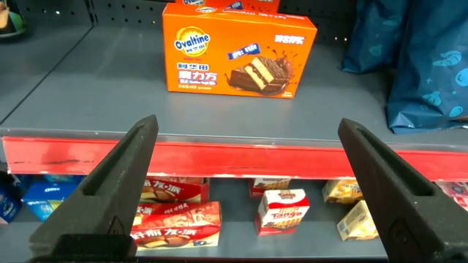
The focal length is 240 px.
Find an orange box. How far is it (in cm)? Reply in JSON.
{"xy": [238, 50], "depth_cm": 28.9}
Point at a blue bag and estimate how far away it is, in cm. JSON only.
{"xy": [428, 101], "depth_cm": 29.8}
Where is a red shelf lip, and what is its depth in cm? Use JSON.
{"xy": [38, 155], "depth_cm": 25.3}
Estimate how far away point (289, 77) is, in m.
0.316
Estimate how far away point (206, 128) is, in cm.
27.8
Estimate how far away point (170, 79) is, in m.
0.311
